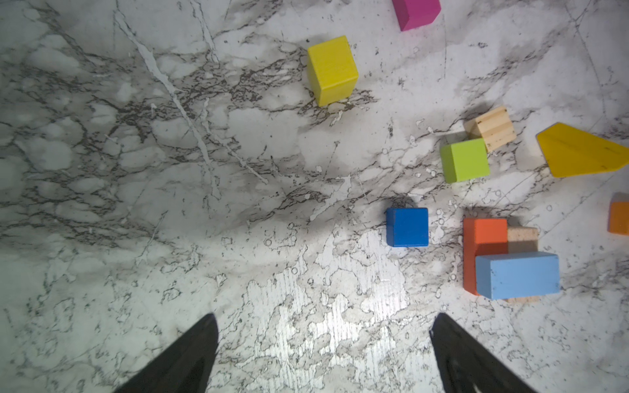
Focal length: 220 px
Work out how far left or right the blue cube is from the claw. No need to be exact. Spell it out.
Answer:
right seven centimetres
If the hand keeps moving straight where it points, how far until the fingertips are level with the blue cube? No need to be exact. Spell it out.
Answer:
nine centimetres
